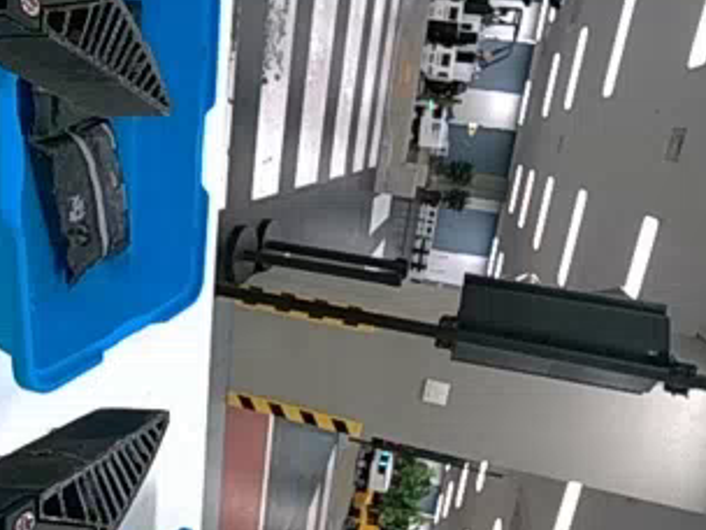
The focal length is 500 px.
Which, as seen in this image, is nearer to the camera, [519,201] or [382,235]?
[382,235]

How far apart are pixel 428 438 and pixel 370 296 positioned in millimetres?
840

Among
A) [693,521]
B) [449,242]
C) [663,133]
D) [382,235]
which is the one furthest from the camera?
[449,242]

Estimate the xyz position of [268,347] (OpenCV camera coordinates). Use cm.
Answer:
(-46.9, 45.6, 278.8)

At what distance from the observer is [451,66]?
30.005 feet

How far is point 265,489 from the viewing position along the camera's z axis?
410.4 centimetres

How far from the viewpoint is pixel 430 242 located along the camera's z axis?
37.170ft

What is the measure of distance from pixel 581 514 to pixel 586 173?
4038 mm

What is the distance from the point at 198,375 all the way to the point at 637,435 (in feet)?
8.099

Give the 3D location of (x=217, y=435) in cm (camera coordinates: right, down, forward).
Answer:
(-77.7, 97.7, 287.4)

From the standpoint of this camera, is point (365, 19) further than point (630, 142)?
No

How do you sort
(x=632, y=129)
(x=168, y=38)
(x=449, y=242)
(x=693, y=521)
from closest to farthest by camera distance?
1. (x=168, y=38)
2. (x=693, y=521)
3. (x=632, y=129)
4. (x=449, y=242)

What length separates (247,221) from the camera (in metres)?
2.789

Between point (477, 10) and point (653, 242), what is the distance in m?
6.790

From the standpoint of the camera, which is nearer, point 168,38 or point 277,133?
point 168,38

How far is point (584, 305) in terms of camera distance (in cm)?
175.8

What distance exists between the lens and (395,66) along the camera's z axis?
661.6cm

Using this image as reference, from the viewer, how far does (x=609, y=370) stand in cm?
168.4

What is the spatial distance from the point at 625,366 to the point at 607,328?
0.137 meters

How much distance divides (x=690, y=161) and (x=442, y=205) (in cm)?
750.8

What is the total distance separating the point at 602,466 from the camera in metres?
2.536

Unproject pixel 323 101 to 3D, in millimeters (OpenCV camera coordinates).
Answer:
(-217, -1224, 3745)

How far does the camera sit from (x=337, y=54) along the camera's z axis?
386.2 centimetres
